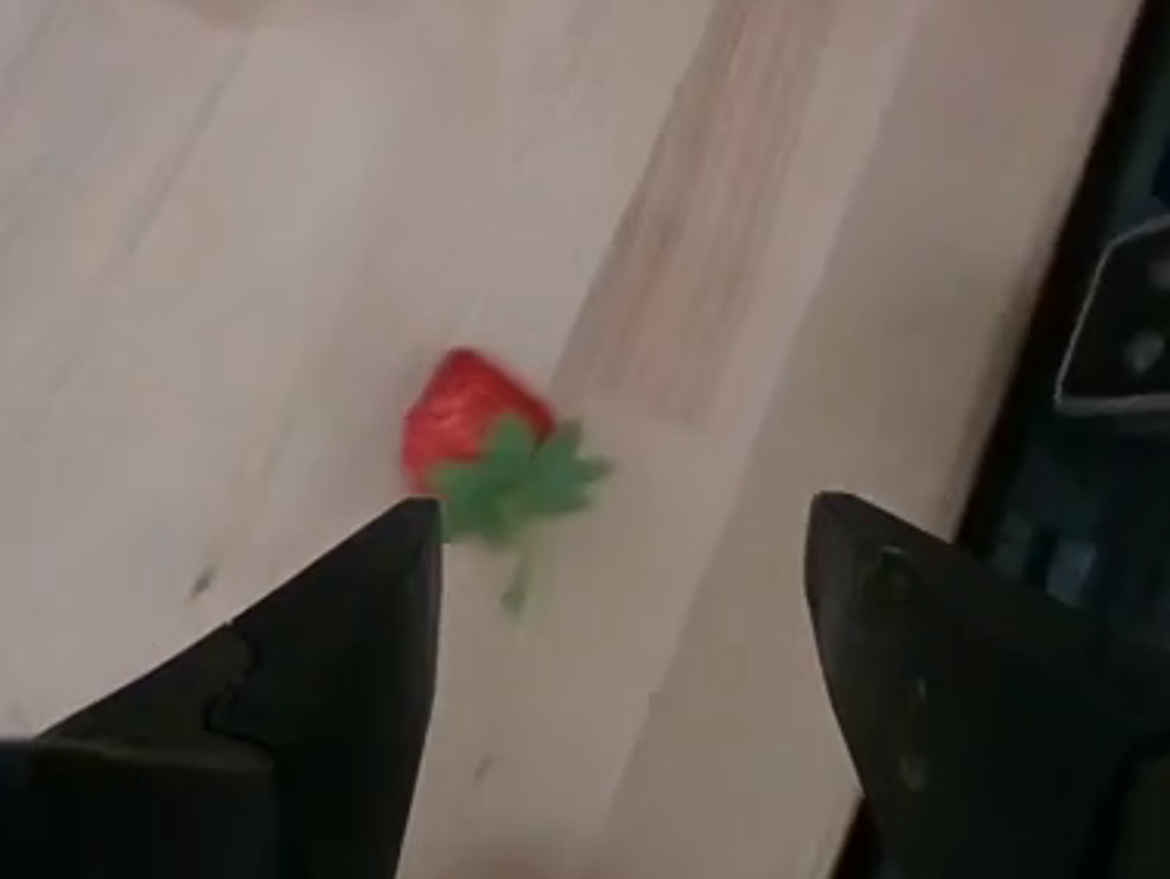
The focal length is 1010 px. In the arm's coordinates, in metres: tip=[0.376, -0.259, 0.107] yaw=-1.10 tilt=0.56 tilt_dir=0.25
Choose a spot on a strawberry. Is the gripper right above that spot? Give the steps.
Strawberry: at (473, 430)
Spot straight below the gripper: (502, 557)
Offset right in the image ≈ -0.008 m
Offset up in the image ≈ 0.022 m
Image right, in the arm's axes = (cos(yaw), sin(yaw)) = (cos(-1.10), sin(-1.10)) = (0.454, -0.891)
Image up, in the arm's axes = (-sin(yaw), cos(yaw)) = (0.891, 0.454)
Move = offset right × image right + offset up × image up = -0.008 × (0.454, -0.891) + 0.022 × (0.891, 0.454) = (0.016, 0.017) m
Target = tip + move = (0.376, -0.259) + (0.016, 0.017) = (0.392, -0.242) m
Length of the move = √(0.016² + 0.017²) = 0.023 m
Lined up (within 0.02 m)? 0.023 ≥ 0.02, so no
